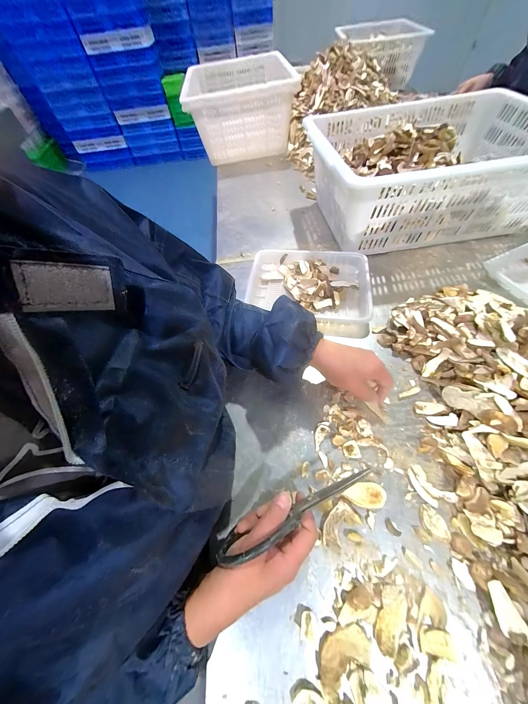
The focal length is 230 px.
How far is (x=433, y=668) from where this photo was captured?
241 mm

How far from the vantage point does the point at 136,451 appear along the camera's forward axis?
17.2cm

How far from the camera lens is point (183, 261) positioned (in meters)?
0.30

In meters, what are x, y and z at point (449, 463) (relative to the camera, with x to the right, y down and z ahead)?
(0.262, 0.158, 0.328)

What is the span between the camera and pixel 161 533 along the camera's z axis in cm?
18.8

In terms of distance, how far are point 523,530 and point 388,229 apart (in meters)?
0.54

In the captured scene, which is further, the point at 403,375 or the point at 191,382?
the point at 403,375

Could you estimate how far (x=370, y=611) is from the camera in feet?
0.86

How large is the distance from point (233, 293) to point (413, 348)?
0.33 m

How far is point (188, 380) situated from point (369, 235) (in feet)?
1.70

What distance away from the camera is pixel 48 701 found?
14.3 cm

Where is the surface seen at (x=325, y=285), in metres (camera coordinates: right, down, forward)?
(0.127, -0.138, 0.478)

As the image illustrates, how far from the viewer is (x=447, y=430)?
1.158 ft

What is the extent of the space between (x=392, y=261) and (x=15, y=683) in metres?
0.75

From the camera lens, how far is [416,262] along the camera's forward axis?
55.5cm

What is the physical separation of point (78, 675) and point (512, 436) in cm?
48.2

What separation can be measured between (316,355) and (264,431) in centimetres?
15.2

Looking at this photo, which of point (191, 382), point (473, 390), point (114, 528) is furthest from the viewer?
point (473, 390)

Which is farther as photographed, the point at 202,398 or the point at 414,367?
the point at 414,367

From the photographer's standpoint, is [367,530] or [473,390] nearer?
[367,530]

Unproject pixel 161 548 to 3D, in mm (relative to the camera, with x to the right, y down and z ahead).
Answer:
(-84, 161, 190)

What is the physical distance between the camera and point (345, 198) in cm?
48.5

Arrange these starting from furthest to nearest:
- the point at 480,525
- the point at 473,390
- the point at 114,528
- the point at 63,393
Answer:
the point at 473,390, the point at 480,525, the point at 114,528, the point at 63,393
